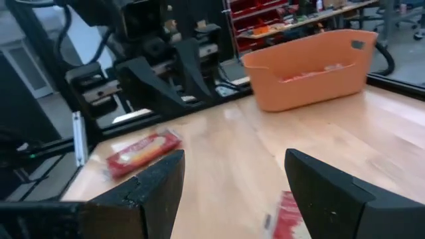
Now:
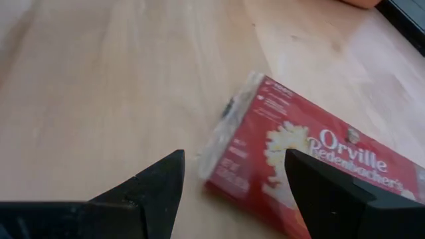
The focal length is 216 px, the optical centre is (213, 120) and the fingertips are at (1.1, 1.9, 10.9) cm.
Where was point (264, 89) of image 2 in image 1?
[285, 201]
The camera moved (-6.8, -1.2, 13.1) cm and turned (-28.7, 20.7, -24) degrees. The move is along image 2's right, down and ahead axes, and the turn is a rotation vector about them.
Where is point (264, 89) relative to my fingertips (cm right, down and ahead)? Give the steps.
Match in image 1: (285, 201)
Lens distortion: small
With the camera's turn undone = (285, 201) rotated by (28.7, -20.7, 24) degrees = (190, 94)
Parallax in x = 190 − 264 = -74 px
Pixels from centre = 190 − 213 = -23 px
Depth = (focal length × move right − pixels from centre × move ahead) / parallax = (216 × (-6.8) − (-23) × 13.1) / (-74) = (-1468.8 − (-301.3)) / (-74) = -1167.5 / (-74) = 15.8 cm
Right of the camera = (x − centre x) × depth / focal length = (264 − 213) × 15.8 / 216 = 3.7 cm
Down from the camera = (y − centre y) × depth / focal length = (89 − 120) × 15.8 / 216 = -2.3 cm
Offset = (right, down, depth) − fingertips = (3.7, -2.3, 15.8) − (1.1, 1.9, 10.9) = (2.6, -4.2, 4.9) cm
Is that point where the fingertips would close? no
